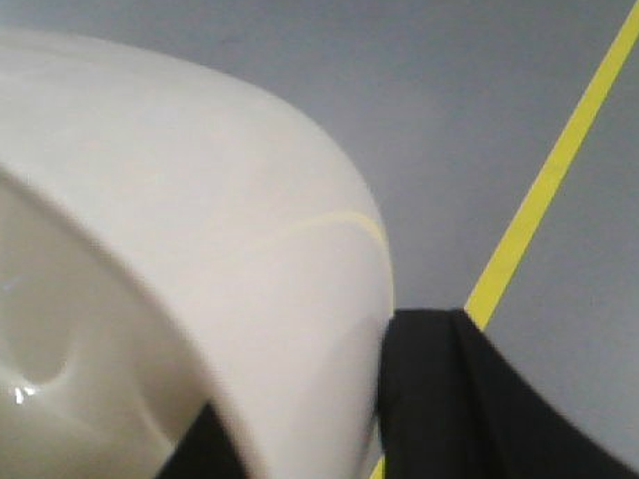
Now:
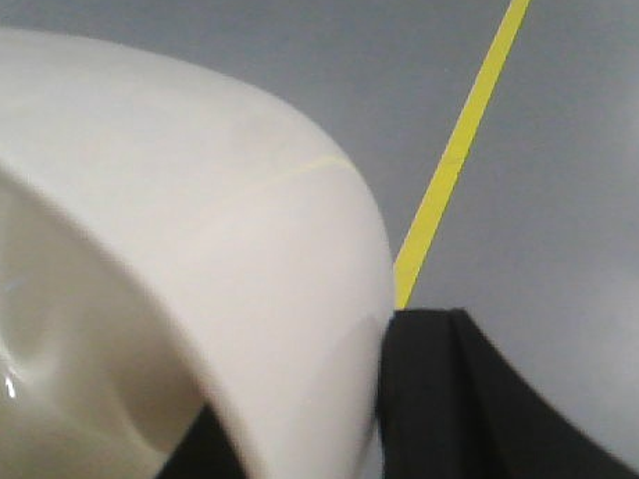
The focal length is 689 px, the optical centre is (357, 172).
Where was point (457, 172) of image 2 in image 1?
[556, 180]
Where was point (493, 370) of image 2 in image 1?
on the gripper
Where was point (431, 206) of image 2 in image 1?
[526, 209]
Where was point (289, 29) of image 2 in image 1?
[399, 30]
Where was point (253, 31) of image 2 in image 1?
[364, 28]
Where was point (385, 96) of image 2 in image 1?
[488, 100]
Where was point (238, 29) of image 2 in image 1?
[350, 26]
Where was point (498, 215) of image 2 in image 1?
[594, 226]
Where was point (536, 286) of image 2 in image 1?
[629, 298]
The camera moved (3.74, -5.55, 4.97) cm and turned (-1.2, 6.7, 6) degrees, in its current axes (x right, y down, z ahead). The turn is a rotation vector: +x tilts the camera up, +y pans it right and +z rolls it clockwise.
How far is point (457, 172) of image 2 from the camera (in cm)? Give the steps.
Same point in image 1: (556, 180)
Lens distortion: small
Corrected for the turn = (556, 180) rotated by (1.2, -6.7, -6) degrees = (470, 149)
Disparity in y = 149 - 172 = -23 px
Pixels from centre = 149 - 172 = -23 px
Depth = (focal length · move down - pixels from centre · move ahead) / disparity = (689 · (-5.55) - (-23) · 4.97) / (-23) = (-3823.95 - (-114.31)) / (-23) = -3709.64 / (-23) = 161.3 cm
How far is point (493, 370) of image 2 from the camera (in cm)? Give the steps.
Same point in image 1: it moves with the camera, so can't triangulate
Estimated depth ≈ 9.9 cm
